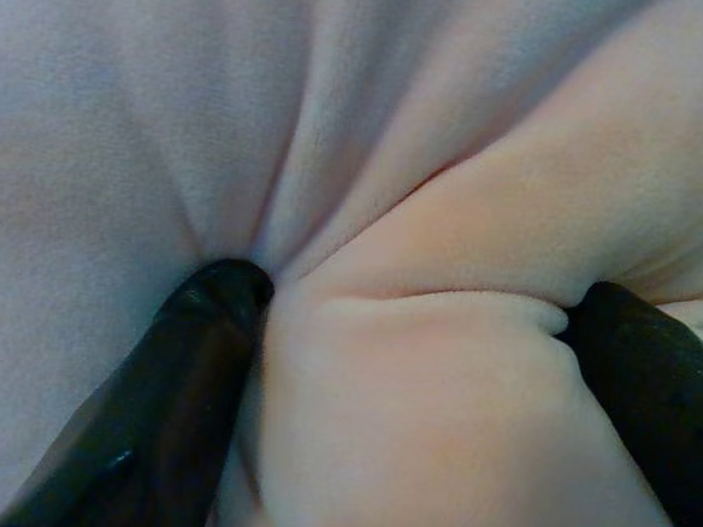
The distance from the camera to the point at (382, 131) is 7.6 centimeters.
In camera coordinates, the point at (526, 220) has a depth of 7.4 centimeters.
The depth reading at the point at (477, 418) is 6.6 centimeters.
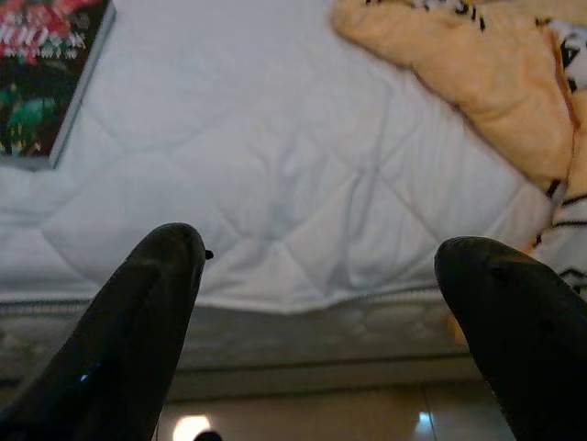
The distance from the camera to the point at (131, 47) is 38.1 centimeters.
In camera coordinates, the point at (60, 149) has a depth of 30.8 centimeters.
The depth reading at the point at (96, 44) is 35.9 centimeters.
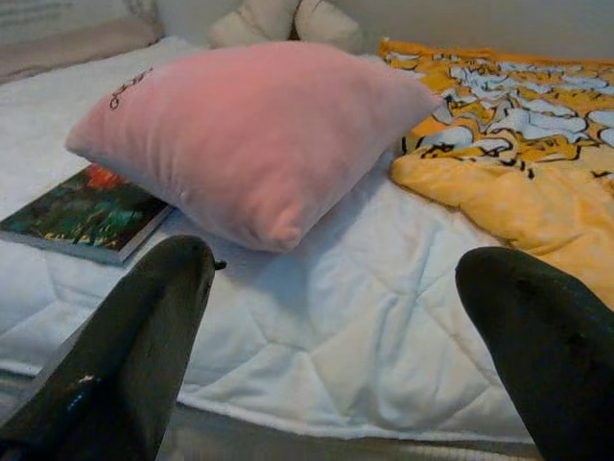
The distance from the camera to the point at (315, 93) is 35.2 centimeters.
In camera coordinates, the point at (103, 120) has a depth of 35.5 centimeters.
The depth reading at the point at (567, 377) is 6.7 centimeters.
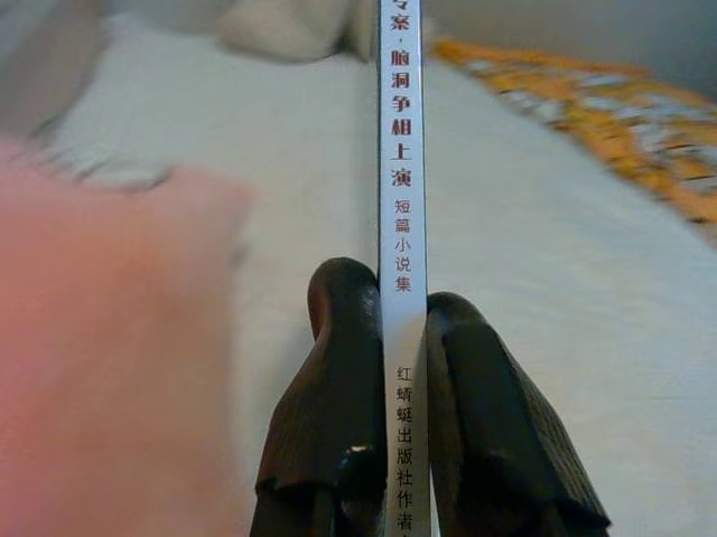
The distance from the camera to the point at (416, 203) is 9.3 centimeters.
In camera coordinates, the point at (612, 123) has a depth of 90.3 centimeters.
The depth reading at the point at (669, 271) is 52.8 centimeters.
